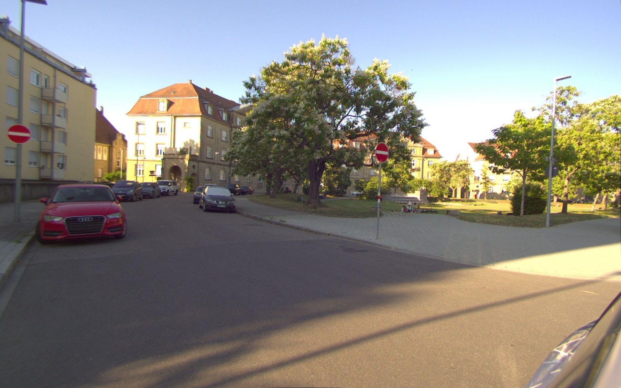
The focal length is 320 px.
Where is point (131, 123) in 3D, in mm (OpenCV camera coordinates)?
(-33749, -12376, 61987)

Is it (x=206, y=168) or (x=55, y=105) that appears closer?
(x=55, y=105)

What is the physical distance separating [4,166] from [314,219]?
32.6m

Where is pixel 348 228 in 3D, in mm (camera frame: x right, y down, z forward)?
(1566, 1342, 11838)

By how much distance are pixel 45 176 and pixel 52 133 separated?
5095 millimetres

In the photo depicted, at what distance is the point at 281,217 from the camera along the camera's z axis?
14.9m

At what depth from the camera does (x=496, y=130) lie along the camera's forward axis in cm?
1833

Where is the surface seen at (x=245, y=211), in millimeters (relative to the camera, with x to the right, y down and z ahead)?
(-3390, 1131, 17735)

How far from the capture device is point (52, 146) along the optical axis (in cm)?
3468

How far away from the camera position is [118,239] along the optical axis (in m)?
8.40

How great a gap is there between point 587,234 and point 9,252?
18.0 m

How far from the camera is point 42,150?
34720 mm

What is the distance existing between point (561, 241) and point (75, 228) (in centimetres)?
1420

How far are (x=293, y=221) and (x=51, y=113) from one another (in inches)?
1482

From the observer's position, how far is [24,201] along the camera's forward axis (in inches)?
709

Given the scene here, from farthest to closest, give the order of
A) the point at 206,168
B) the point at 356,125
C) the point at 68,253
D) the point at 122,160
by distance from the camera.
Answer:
the point at 122,160
the point at 206,168
the point at 356,125
the point at 68,253

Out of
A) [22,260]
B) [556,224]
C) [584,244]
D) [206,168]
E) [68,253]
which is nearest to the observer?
[22,260]

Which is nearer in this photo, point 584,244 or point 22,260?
point 22,260

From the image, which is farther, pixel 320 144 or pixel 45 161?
pixel 45 161

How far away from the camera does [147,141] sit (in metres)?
61.4

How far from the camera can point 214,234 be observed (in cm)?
937

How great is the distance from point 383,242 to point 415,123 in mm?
10274

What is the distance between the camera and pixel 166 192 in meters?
36.2
